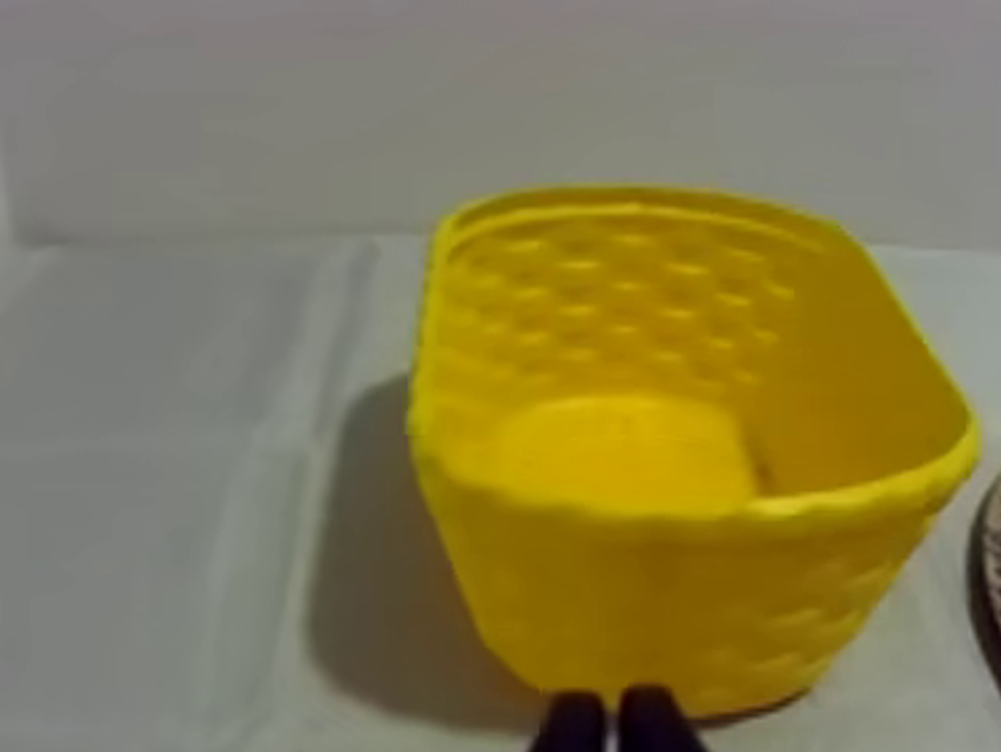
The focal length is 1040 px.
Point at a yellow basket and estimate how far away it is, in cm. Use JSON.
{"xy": [693, 433], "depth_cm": 51.2}
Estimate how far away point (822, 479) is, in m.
0.45
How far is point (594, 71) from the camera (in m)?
0.62
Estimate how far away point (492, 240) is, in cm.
45.4
